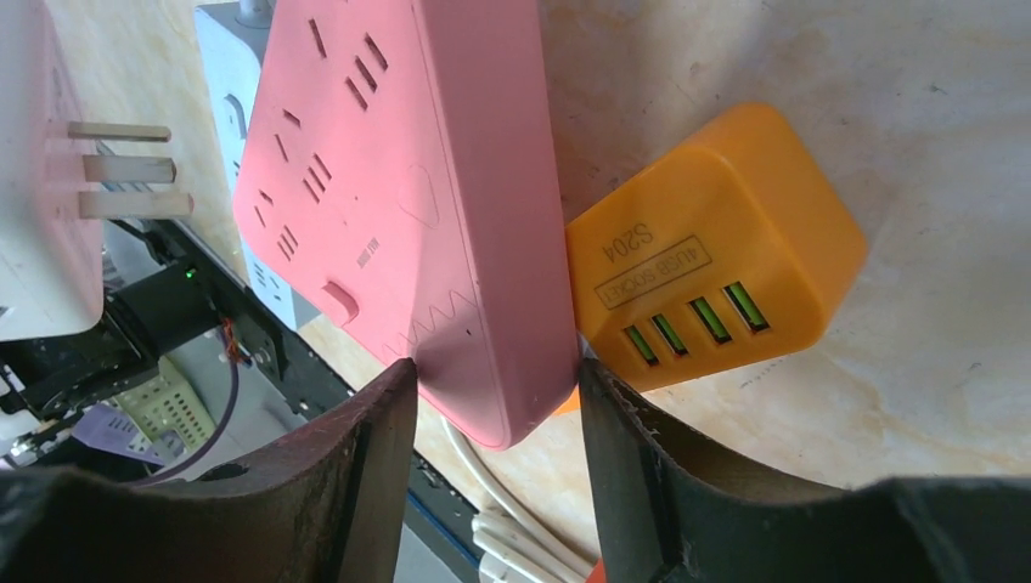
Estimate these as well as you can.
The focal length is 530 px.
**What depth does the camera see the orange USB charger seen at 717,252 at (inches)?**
4.1 in

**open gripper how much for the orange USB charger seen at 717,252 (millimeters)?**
47 mm

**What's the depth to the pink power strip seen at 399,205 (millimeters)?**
118 mm

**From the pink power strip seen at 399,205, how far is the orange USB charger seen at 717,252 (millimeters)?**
69 mm

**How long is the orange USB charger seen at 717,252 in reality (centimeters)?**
6.7 cm

